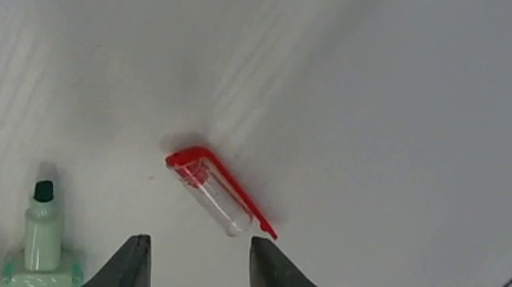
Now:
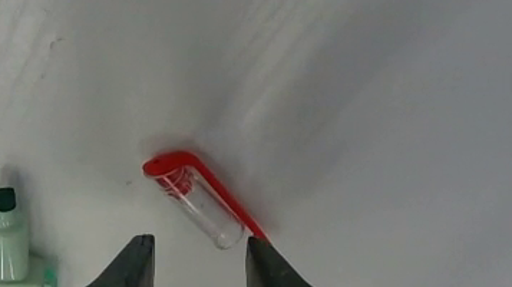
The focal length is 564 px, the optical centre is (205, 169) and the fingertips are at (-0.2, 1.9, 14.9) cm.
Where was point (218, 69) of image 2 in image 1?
[228, 72]
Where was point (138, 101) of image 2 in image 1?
[161, 100]
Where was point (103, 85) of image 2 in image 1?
[132, 86]
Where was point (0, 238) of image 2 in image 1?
[38, 228]
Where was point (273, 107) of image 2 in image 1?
[274, 106]
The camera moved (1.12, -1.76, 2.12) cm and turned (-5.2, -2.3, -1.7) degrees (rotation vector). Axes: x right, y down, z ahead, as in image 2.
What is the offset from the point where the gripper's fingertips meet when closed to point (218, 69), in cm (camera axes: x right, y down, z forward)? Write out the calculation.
Match in image 1: (228, 72)
Lens distortion: small
Without the rotation = (228, 72) rotated by (5.2, 2.3, 1.7) degrees = (255, 19)
Parallax in y = 19 - 69 = -50 px
Pixels from centre = 19 - 169 = -150 px
Depth = (focal length · move down - pixels from centre · move ahead) / parallax = (564 · (-1.76) - (-150) · 2.12) / (-50) = (-992.64 - (-318)) / (-50) = -674.64 / (-50) = 13.5 cm
Right of the camera = (x - centre x) · depth / focal length = (218 - 205) · 13.5 / 564 = 0.3 cm
Down from the camera = (y - centre y) · depth / focal length = (69 - 169) · 13.5 / 564 = -2.4 cm
From the fingertips = (right, down, depth) - fingertips = (0.3, -2.4, 13.5) - (-0.2, 1.9, 14.9) = (0.5, -4.3, -1.4) cm
If I closed now, would that point be between the fingertips? no
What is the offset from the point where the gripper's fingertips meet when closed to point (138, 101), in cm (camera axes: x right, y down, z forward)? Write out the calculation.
Match in image 1: (161, 100)
Lens distortion: small
Without the rotation = (161, 100) rotated by (5.2, 2.3, 1.7) degrees = (186, 47)
Parallax in y = 47 - 101 = -54 px
Pixels from centre = 47 - 169 = -122 px
Depth = (focal length · move down - pixels from centre · move ahead) / parallax = (564 · (-1.76) - (-122) · 2.12) / (-54) = (-992.64 - (-258.64)) / (-54) = -734 / (-54) = 13.6 cm
Right of the camera = (x - centre x) · depth / focal length = (138 - 205) · 13.6 / 564 = -1.6 cm
Down from the camera = (y - centre y) · depth / focal length = (101 - 169) · 13.6 / 564 = -1.6 cm
From the fingertips = (right, down, depth) - fingertips = (-1.6, -1.6, 13.6) - (-0.2, 1.9, 14.9) = (-1.4, -3.5, -1.3) cm
If I closed now, would that point be between the fingertips? no
